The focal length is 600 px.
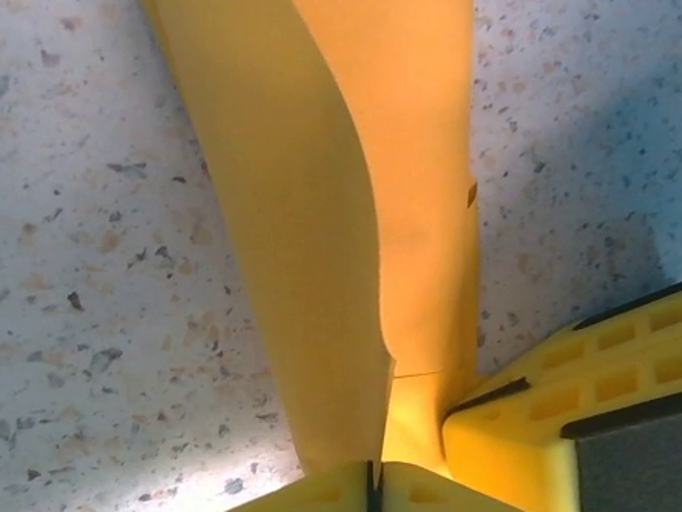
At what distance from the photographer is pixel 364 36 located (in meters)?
0.122

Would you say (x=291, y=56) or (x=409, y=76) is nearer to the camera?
(x=291, y=56)

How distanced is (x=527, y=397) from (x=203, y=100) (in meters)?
0.084

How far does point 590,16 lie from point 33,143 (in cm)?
12.5

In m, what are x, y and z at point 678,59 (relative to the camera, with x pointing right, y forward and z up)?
(0.087, 0.151, 0.051)

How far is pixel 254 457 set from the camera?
12.3cm

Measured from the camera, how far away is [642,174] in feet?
0.490

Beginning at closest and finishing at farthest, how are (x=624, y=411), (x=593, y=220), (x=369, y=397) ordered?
(x=624, y=411)
(x=369, y=397)
(x=593, y=220)

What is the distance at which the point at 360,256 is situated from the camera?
0.371 ft

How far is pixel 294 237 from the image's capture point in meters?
0.109

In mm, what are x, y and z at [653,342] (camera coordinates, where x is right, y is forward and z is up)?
(60, 111, -16)

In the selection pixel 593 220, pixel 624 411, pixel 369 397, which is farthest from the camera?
pixel 593 220

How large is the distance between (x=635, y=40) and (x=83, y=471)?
0.516ft

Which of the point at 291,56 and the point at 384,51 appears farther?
the point at 384,51

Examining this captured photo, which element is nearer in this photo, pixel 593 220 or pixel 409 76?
pixel 409 76

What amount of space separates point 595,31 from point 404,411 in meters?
0.101

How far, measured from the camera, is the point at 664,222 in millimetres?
152

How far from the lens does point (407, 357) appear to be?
0.418 feet

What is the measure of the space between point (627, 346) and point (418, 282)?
44mm

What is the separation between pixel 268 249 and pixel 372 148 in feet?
0.102

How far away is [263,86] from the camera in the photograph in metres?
0.101

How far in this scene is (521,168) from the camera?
0.138 metres

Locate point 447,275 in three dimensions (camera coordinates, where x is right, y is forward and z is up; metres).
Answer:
(0.023, 0.130, -0.004)
